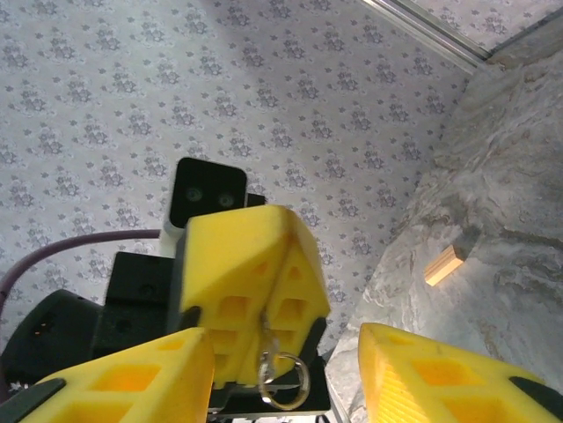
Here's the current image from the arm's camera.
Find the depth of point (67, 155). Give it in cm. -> approximately 64.1 cm
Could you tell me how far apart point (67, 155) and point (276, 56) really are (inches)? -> approximately 17.8 in
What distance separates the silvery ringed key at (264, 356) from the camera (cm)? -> approximately 11.8 cm
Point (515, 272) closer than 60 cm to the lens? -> yep
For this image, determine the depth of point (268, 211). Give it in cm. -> approximately 10.5 cm
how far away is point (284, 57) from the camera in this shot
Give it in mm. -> approximately 706 mm
